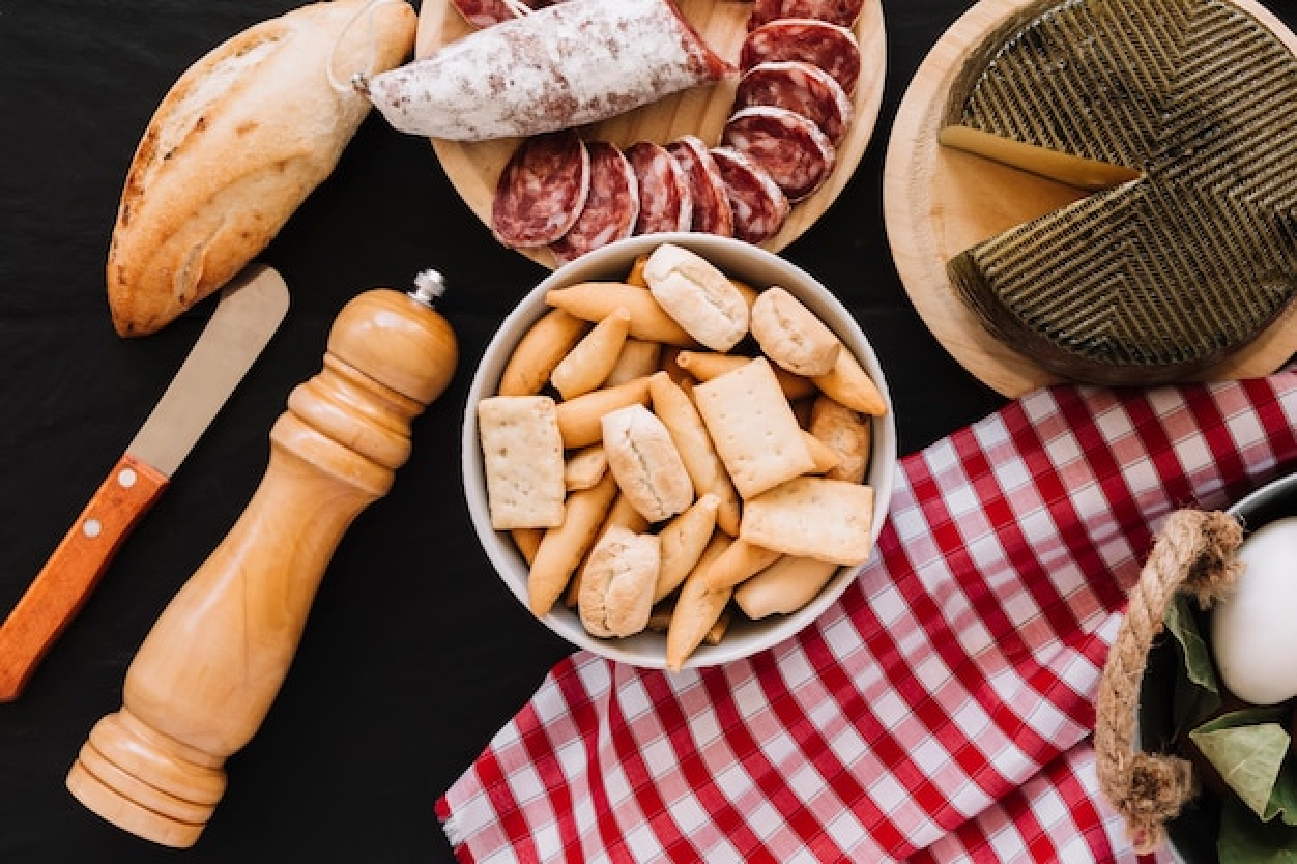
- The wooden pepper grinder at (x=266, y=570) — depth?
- ~0.728 meters
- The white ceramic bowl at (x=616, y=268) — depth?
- ~0.696 meters
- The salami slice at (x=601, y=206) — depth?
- ~0.724 meters
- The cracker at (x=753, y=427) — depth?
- ~0.661 meters
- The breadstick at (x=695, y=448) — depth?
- ~0.673 meters
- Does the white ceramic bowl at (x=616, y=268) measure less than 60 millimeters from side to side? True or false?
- false
